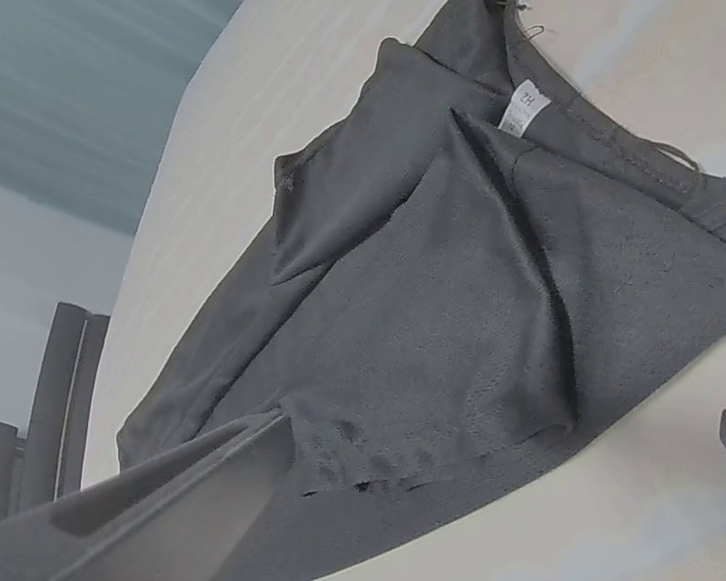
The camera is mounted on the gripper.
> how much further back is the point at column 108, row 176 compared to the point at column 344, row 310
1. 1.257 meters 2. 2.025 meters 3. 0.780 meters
2
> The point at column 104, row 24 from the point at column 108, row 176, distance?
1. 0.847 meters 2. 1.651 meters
1
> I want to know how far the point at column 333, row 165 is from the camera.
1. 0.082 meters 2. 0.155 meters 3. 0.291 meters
3
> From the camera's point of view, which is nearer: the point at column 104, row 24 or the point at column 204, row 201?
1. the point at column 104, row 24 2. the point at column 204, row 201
2
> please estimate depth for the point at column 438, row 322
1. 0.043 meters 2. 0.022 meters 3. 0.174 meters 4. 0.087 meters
3
